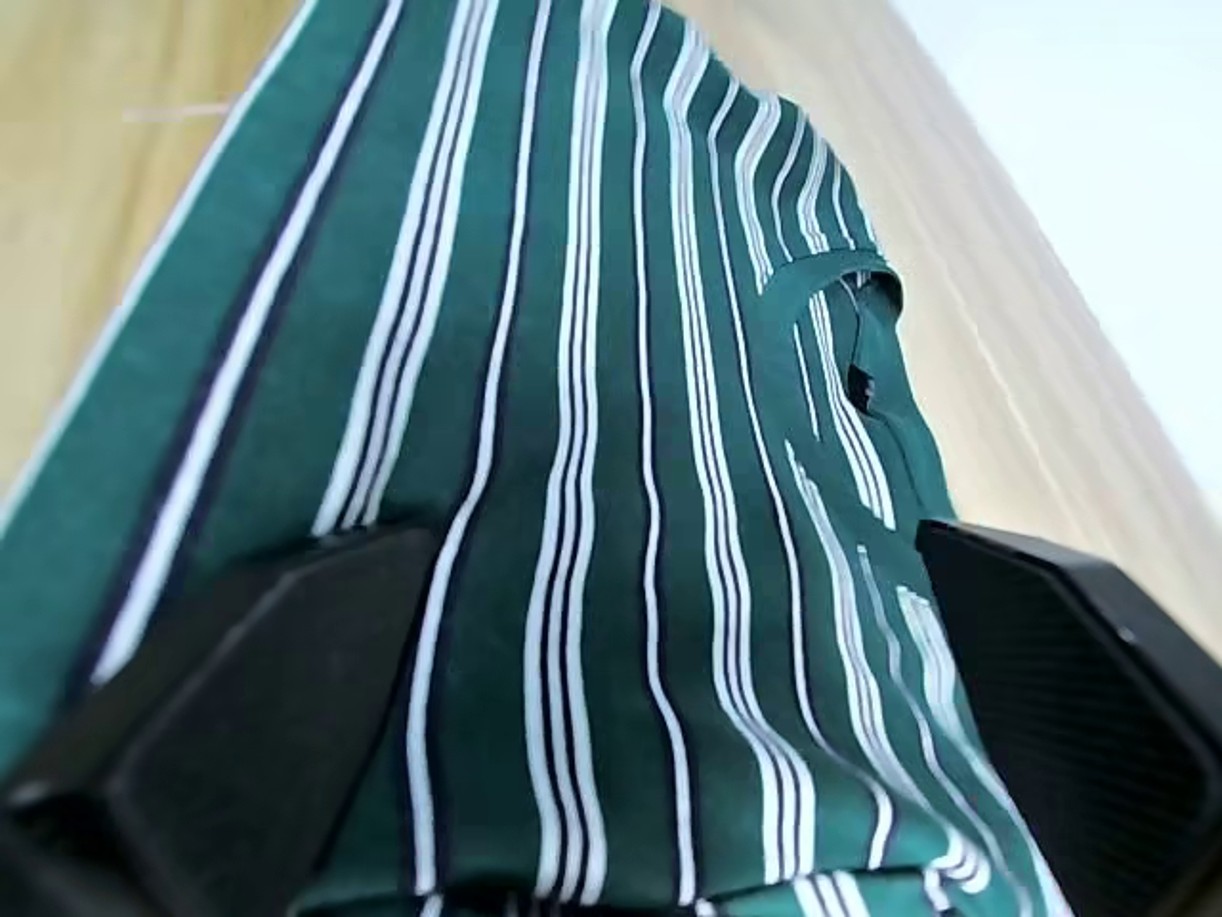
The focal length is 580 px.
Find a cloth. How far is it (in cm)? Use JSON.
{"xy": [524, 285], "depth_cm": 14.1}
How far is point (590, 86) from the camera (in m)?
0.209
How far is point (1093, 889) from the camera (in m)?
0.061
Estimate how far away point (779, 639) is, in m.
0.137
